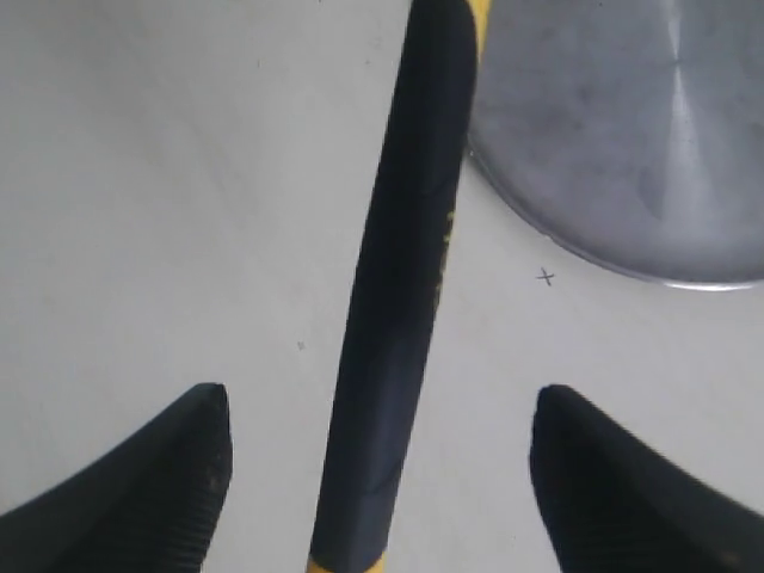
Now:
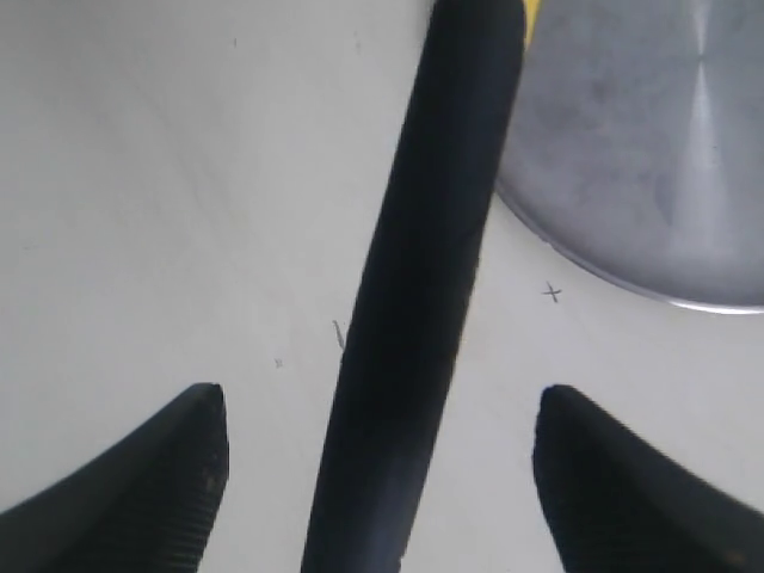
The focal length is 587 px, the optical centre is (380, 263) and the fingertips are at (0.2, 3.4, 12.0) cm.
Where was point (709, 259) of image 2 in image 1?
[695, 243]
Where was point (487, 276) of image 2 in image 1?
[482, 261]
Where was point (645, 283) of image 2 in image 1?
[634, 266]
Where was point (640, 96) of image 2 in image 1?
[622, 98]
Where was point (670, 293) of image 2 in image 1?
[660, 274]
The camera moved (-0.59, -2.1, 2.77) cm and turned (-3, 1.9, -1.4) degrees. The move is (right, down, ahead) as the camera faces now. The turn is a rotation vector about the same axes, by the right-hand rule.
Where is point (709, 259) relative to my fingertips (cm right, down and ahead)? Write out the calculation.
Match in image 1: (695, 243)
Lens distortion: small
Corrected for the turn = (695, 243) rotated by (3, -1.9, 1.4) degrees = (672, 220)
Disparity in y = 220 − 259 = -39 px
Pixels from centre = 220 − 263 = -43 px
Depth = (focal length × move down − pixels from centre × move ahead) / disparity = (587 × (-2.1) − (-43) × 2.77) / (-39) = (-1232.7 − (-119.11)) / (-39) = -1113.59 / (-39) = 28.6 cm
Right of the camera ≈ 15.9 cm
Down from the camera ≈ -0.2 cm
Offset = (right, down, depth) − fingertips = (15.9, -0.2, 28.6) − (0.2, 3.4, 12.0) = (15.7, -3.6, 16.6) cm
Between the fingers? no
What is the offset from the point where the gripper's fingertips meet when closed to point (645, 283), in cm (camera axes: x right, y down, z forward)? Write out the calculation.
Match in image 1: (634, 266)
Lens distortion: small
Corrected for the turn = (634, 266) rotated by (3, -1.9, 1.4) degrees = (612, 241)
Disparity in y = 241 − 283 = -42 px
Pixels from centre = 241 − 263 = -22 px
Depth = (focal length × move down − pixels from centre × move ahead) / disparity = (587 × (-2.1) − (-22) × 2.77) / (-42) = (-1232.7 − (-60.94)) / (-42) = -1171.76 / (-42) = 27.9 cm
Right of the camera = (x − centre x) × depth / focal length = (645 − 380) × 27.9 / 587 = 12.6 cm
Down from the camera = (y − centre y) × depth / focal length = (283 − 263) × 27.9 / 587 = 1.0 cm
Offset = (right, down, depth) − fingertips = (12.6, 1.0, 27.9) − (0.2, 3.4, 12.0) = (12.4, -2.4, 15.9) cm
Between the fingers? no
